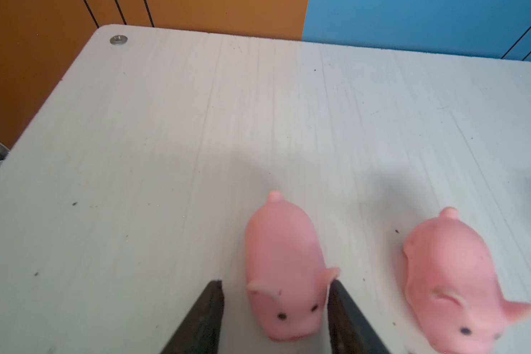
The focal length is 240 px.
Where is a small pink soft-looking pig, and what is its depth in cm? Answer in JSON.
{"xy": [461, 309], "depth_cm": 8.2}
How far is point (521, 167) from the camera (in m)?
0.149
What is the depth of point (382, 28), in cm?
33.4
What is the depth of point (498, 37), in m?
0.350
